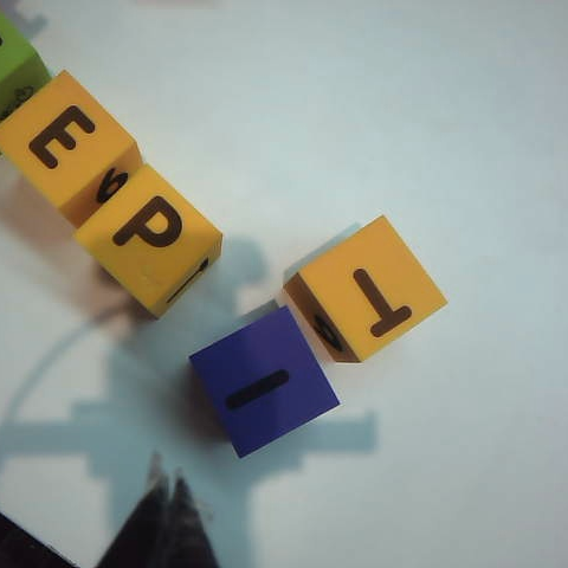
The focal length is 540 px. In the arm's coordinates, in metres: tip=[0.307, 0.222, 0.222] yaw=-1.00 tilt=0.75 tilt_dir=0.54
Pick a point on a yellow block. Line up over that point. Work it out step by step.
Yellow block: pixel (367, 290)
Spot straight below the gripper: (194, 423)
Error right in the image ≈ 0.078 m
Error up in the image ≈ 0.065 m
Image right, in the arm's axes = (cos(yaw), sin(yaw)) = (cos(-1.00), sin(-1.00)) = (0.540, -0.841)
Image up, in the arm's axes = (-sin(yaw), cos(yaw)) = (0.841, 0.540)
Move = error right × image right + error up × image up = 0.078 × (0.540, -0.841) + 0.065 × (0.841, 0.540) = (0.097, -0.030) m
Target = tip + move = (0.307, 0.222) + (0.097, -0.030) = (0.404, 0.192) m
Length of the move = √(0.097² + (-0.030)²) = 0.102 m
Lined up already (within 0.02 m)? 0.102 ≥ 0.02, so no
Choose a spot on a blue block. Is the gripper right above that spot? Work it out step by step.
Blue block: pixel (266, 385)
Spot straight below the gripper: (194, 423)
Error right in the image ≈ 0.032 m
Error up in the image ≈ 0.021 m
Image right, in the arm's axes = (cos(yaw), sin(yaw)) = (cos(-1.00), sin(-1.00)) = (0.540, -0.841)
Image up, in the arm's axes = (-sin(yaw), cos(yaw)) = (0.841, 0.540)
Move = error right × image right + error up × image up = 0.032 × (0.540, -0.841) + 0.021 × (0.841, 0.540) = (0.035, -0.016) m
Target = tip + move = (0.307, 0.222) + (0.035, -0.016) = (0.342, 0.206) m
Length of the move = √(0.035² + (-0.016)²) = 0.038 m
Lined up (within 0.02 m)? 0.038 ≥ 0.02, so no
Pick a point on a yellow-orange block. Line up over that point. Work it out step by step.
Yellow-orange block: pixel (148, 237)
Spot straight below the gripper: (194, 423)
Error right in the image ≈ -0.023 m
Error up in the image ≈ 0.086 m
Image right, in the arm's axes = (cos(yaw), sin(yaw)) = (cos(-1.00), sin(-1.00)) = (0.540, -0.841)
Image up, in the arm's axes = (-sin(yaw), cos(yaw)) = (0.841, 0.540)
Move = error right × image right + error up × image up = -0.023 × (0.540, -0.841) + 0.086 × (0.841, 0.540) = (0.060, 0.066) m
Target = tip + move = (0.307, 0.222) + (0.060, 0.066) = (0.367, 0.288) m
Length of the move = √(0.060² + 0.066²) = 0.089 m
Lined up already (within 0.02 m)? 0.089 ≥ 0.02, so no
